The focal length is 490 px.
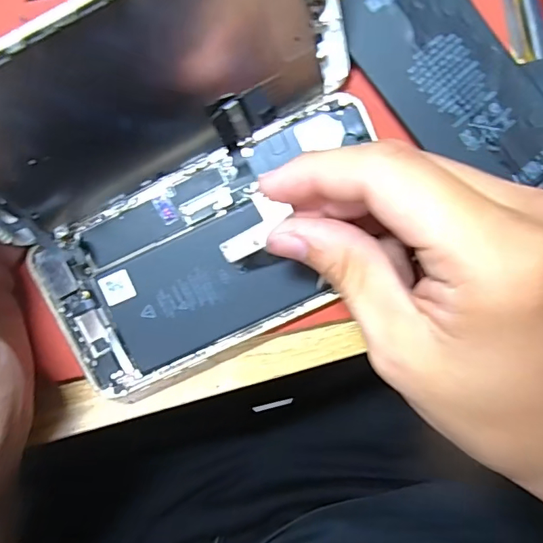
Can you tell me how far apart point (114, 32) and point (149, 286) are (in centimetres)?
10.1

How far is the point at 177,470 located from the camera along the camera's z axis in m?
0.389

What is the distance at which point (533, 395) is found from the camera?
13.6 cm

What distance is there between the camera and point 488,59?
0.188 m

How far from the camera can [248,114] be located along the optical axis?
7.44 inches

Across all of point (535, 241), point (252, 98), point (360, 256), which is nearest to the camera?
point (535, 241)

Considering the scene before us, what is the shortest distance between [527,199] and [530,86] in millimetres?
79

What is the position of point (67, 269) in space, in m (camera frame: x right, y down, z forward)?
(-0.088, -0.001, 0.211)

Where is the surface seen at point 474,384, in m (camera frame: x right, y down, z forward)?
(0.059, 0.033, 0.141)

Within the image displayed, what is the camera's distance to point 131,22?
14.7 centimetres

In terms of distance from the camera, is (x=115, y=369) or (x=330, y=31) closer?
(x=330, y=31)

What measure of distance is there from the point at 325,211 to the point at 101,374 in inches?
4.89

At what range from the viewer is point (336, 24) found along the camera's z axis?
0.174 m

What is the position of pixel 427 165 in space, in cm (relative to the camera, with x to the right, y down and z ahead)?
(4.4, -3.0, 13.8)

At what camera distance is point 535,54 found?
0.639 feet

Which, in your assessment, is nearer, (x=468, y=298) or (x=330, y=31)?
(x=468, y=298)

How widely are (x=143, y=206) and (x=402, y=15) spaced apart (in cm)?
12.6

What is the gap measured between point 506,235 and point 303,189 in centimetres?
6.3

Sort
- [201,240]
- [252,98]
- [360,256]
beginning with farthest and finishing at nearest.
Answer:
[201,240], [252,98], [360,256]

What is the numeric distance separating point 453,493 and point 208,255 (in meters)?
0.224

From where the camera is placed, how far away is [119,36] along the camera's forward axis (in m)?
0.149

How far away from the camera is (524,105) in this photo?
0.189 m

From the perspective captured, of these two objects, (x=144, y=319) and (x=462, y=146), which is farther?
(x=144, y=319)
